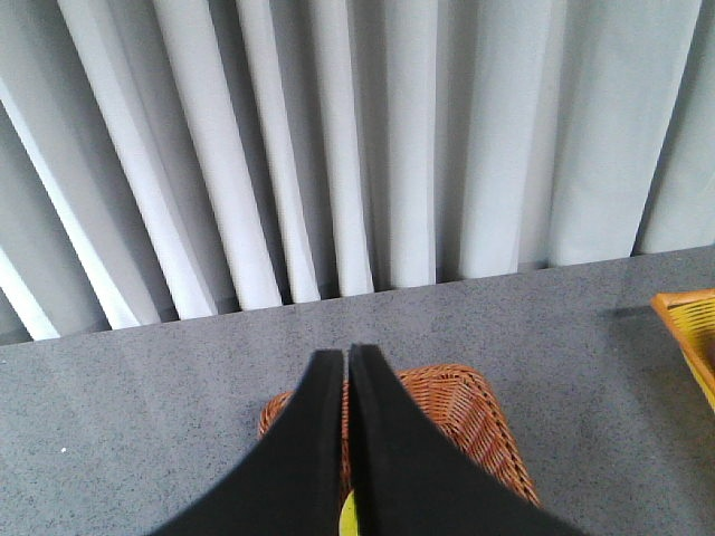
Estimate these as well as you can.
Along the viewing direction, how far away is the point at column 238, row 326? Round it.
78 cm
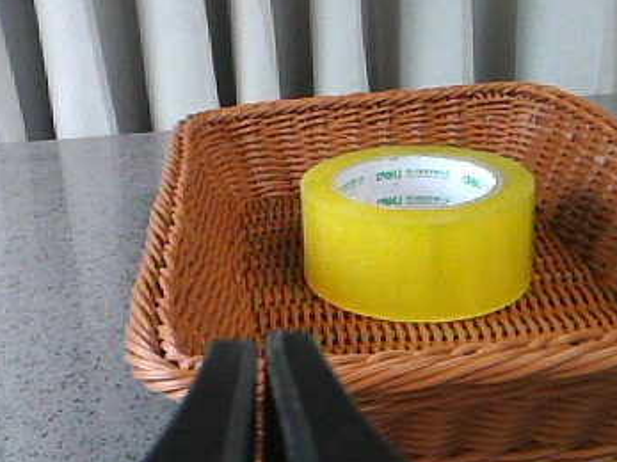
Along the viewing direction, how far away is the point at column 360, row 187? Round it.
45 cm
